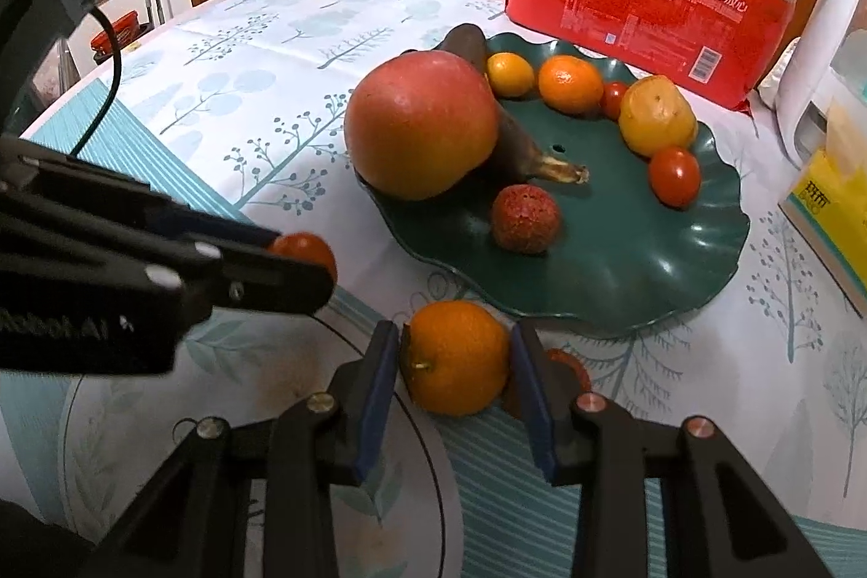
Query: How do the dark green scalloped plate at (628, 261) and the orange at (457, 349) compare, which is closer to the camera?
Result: orange
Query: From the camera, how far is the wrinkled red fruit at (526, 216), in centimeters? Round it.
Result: 15
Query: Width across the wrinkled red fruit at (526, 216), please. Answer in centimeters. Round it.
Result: 3
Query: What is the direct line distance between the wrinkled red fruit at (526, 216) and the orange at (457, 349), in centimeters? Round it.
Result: 7
